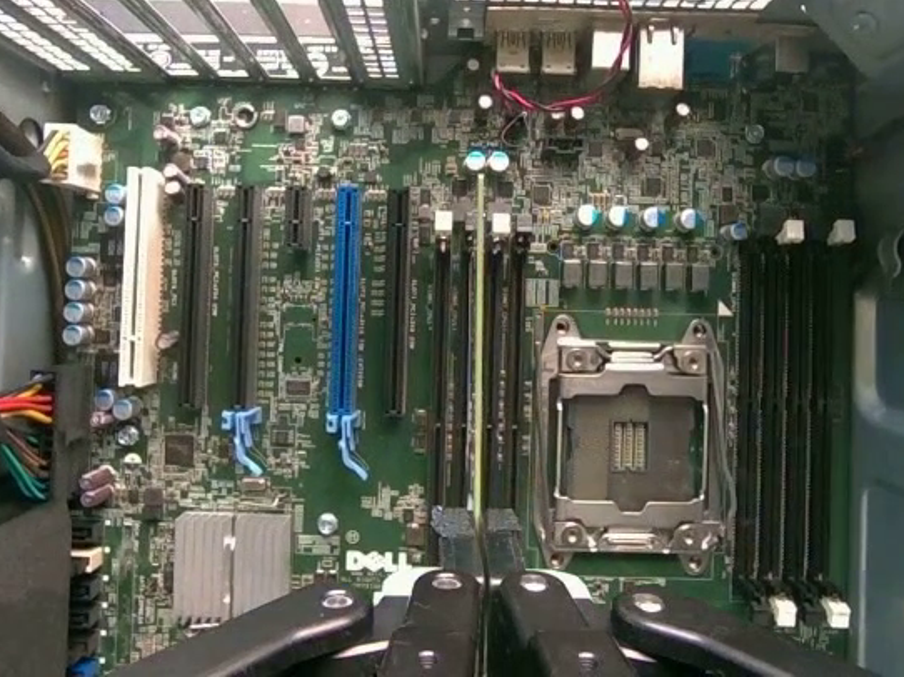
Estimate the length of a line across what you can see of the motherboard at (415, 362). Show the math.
Physical span ≈ 29.0 cm
Opposite edges: (94, 370), (810, 353)
Apparent span = √((810 − 94)² + (370 − 353)²) = 716 px
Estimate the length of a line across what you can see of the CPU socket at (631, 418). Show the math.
Physical span ≈ 8.4 cm
Opposite edges: (626, 552), (634, 342)
Apparent span = √((634 − 626)² + (552 − 342)²) = 210 px
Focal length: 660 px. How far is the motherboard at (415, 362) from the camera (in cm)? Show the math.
Distance from the camera = focal length × physical span / apparent span = 660 × 29.0 / 716 = 26.7 cm
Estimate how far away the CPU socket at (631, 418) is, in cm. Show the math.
Distance from the camera = focal length × physical span / apparent span = 660 × 8.4 / 210 = 26.4 cm
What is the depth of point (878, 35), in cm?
20.4
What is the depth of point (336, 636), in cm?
9.2
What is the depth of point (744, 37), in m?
0.252
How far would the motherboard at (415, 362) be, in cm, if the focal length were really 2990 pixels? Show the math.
Distance from the camera = focal length × physical span / apparent span = 2990 × 29.0 / 716 = 121.1 cm
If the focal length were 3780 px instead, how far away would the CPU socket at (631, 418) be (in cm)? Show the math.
Distance from the camera = focal length × physical span / apparent span = 3780 × 8.4 / 210 = 151.2 cm
